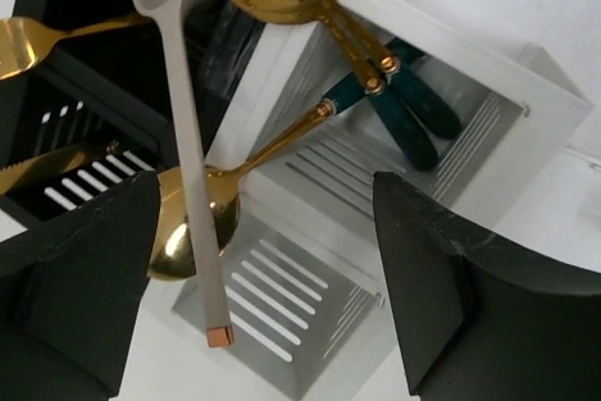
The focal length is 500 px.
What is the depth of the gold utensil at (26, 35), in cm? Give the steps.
Actual size: about 2.0 cm
Opposite edges: (20, 16), (36, 64)
Size in pixels = sqrt((36 - 20)^2 + (64 - 16)^2) = 51 px
Distance = focal length * actual size / size in pixels = 500 * 2.0 / 51 = 19.6 cm
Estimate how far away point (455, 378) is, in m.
0.078
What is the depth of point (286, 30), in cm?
17.8
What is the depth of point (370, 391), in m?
0.379
